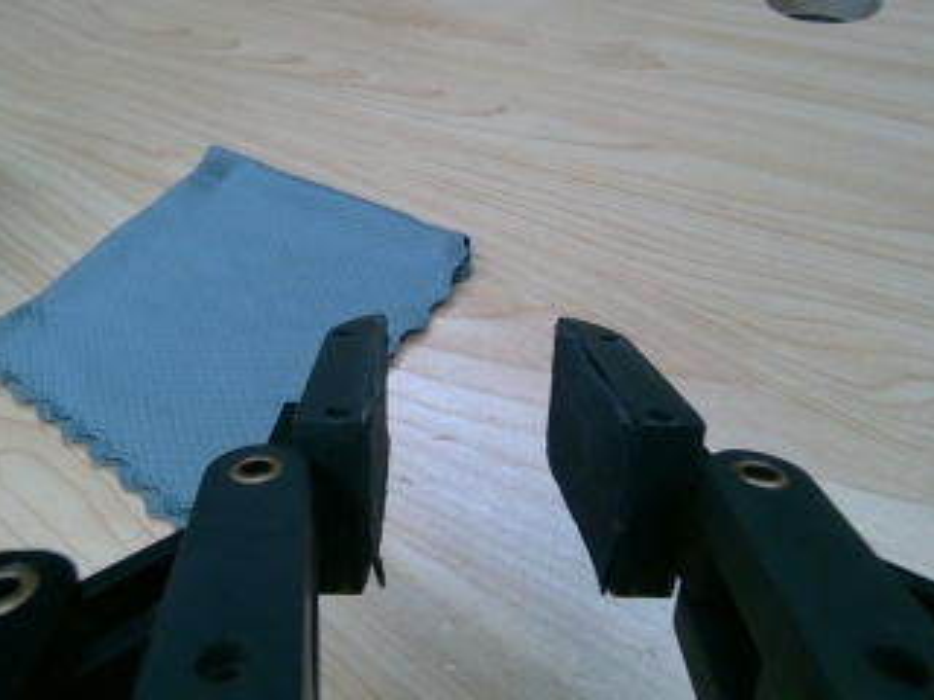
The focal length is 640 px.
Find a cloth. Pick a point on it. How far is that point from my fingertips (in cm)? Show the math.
Where the fingertips would meet: at (469, 386), depth ≈ 11.2 cm
Cloth: at (226, 319), depth ≈ 20.7 cm
Ahead = object depth − fingertip depth = 20.7 − 11.2 = 9.5 cm
Right of the fingertips ≈ -7.2 cm
Down from the fingertips ≈ -1.6 cm
Total distance = √(ahead² + right² + down²) = √(9.5² + (-7.2)² + (-1.6)²) = 12.0 cm
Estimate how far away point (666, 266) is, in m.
0.205
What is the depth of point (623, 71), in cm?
28.4
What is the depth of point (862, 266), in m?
0.195
